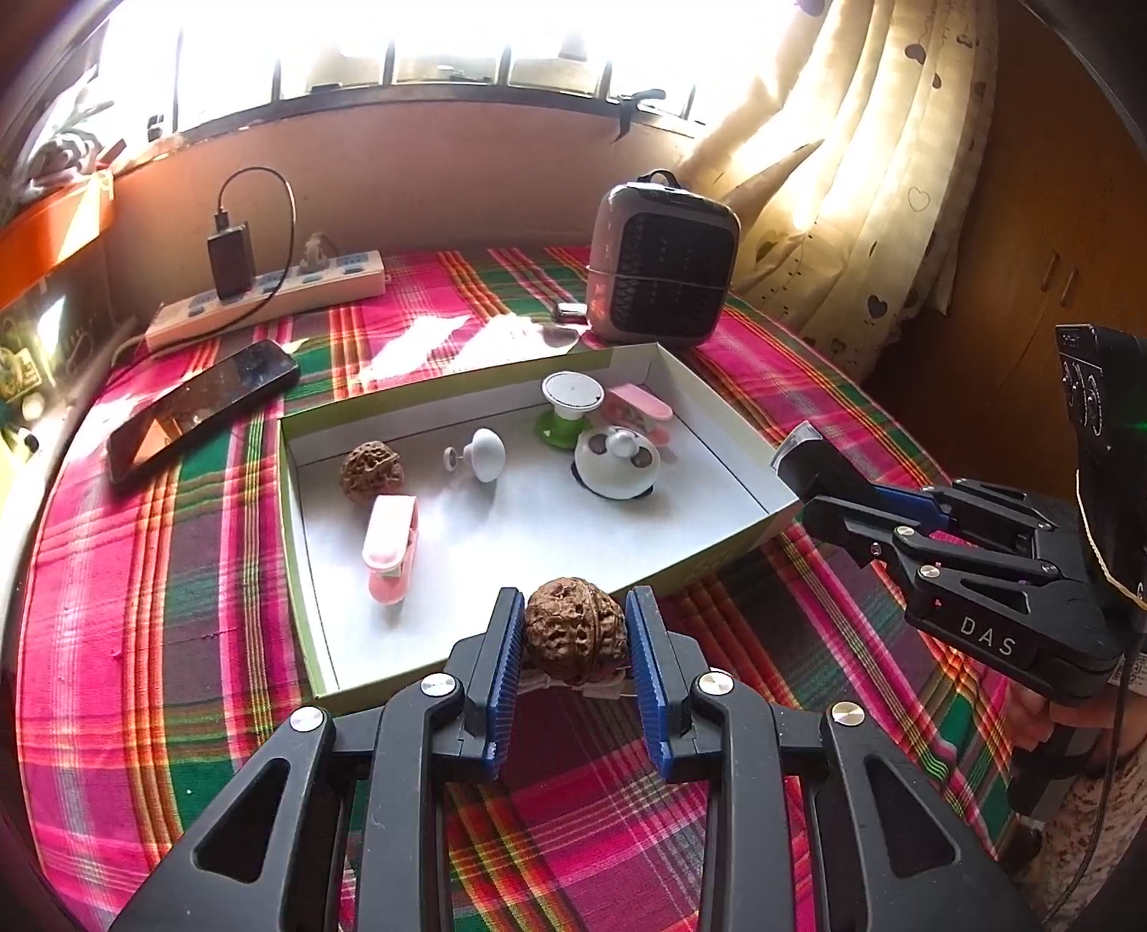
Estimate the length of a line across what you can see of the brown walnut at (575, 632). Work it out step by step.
Actual size ≈ 2.8 cm
Edges: (571, 577), (580, 684)
Size in the image = √((580 - 571)² + (684 - 577)²) = 107 px
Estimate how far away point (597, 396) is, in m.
0.23
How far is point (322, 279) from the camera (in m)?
0.33
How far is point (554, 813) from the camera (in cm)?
12.6
